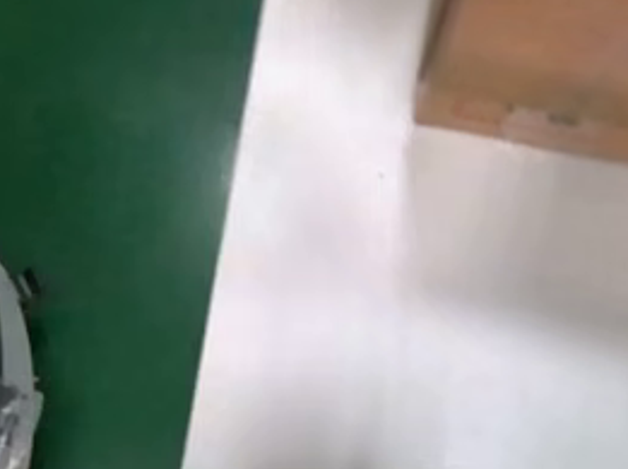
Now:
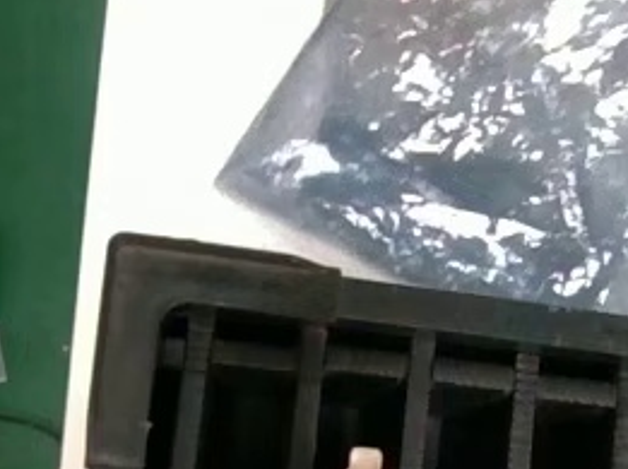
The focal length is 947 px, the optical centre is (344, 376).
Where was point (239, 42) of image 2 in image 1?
[317, 293]
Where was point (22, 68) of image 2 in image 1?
[103, 255]
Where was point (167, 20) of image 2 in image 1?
[258, 272]
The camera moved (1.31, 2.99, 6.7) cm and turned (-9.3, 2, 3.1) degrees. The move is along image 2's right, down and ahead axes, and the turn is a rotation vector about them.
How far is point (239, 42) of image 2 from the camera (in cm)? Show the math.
Match in image 1: (317, 293)
Lens distortion: small
Corrected for the turn = (317, 293) rotated by (9.3, -2, -3.1) degrees = (274, 137)
Parallax in y = 137 - 42 = 95 px
Pixels from centre = 137 - 376 = -239 px
Depth = (focal length × move down - pixels from centre × move ahead) / parallax = (947 × 2.99 - (-239) × 6.7) / 95 = (2831.53 - (-1601.3)) / 95 = 4432.83 / 95 = 46.7 cm
